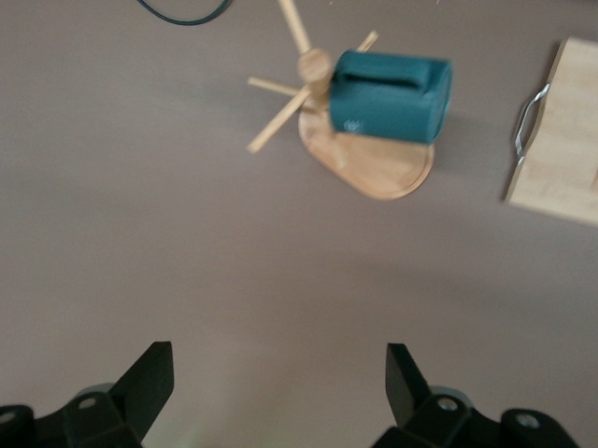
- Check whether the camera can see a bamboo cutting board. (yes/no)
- Yes.
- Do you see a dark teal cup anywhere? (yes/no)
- Yes.
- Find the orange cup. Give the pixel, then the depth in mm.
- No orange cup in this image.
